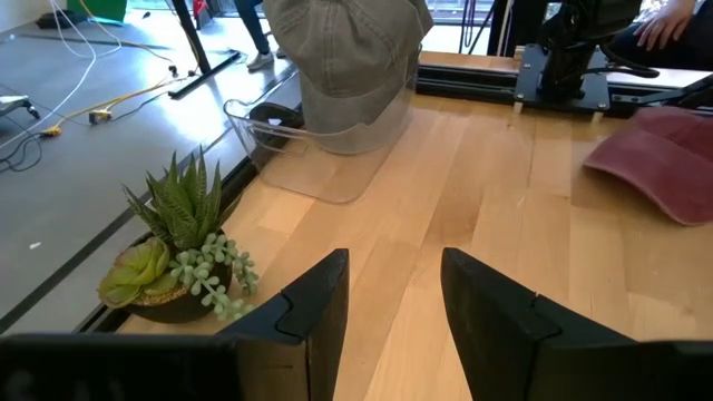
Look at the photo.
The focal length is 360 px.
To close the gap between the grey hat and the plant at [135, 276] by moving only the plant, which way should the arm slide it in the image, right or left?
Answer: right
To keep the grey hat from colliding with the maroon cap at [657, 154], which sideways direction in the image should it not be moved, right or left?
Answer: right
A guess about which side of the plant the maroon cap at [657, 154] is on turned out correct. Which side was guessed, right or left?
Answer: right
